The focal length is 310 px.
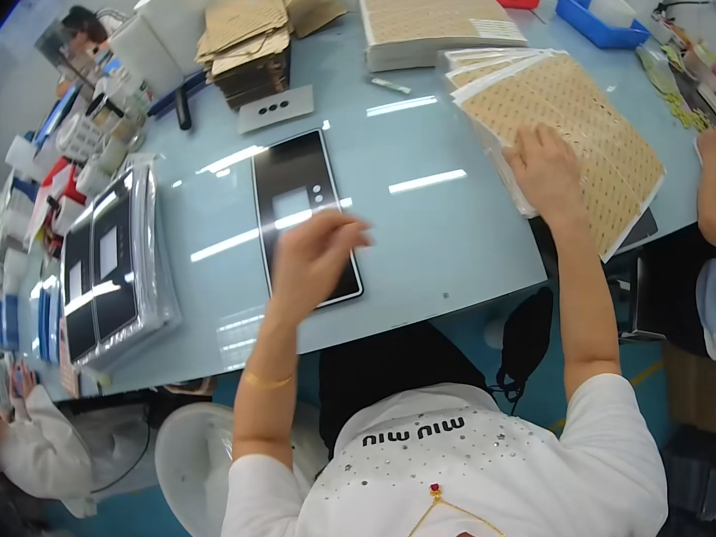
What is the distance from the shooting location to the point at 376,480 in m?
0.217

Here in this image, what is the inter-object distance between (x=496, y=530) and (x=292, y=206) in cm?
45.0

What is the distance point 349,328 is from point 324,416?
0.291 m

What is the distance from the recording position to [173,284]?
1.421 ft

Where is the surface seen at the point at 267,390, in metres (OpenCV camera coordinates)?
(-0.101, 0.129, 0.305)

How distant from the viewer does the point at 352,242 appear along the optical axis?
0.282m

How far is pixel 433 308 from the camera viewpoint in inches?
14.92

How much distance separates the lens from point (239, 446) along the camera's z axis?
0.306 metres

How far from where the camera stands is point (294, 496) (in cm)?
24.4

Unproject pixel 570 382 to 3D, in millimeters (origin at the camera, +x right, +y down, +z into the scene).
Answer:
(269, 147, 306)

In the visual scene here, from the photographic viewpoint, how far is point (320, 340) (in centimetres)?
38.3

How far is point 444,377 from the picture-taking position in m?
0.576

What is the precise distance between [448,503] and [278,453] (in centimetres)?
21.7

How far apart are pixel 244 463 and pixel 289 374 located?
0.384 feet

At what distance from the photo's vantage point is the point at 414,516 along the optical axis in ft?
0.553

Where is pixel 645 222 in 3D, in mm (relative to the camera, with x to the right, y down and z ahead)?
(526, -96, 377)
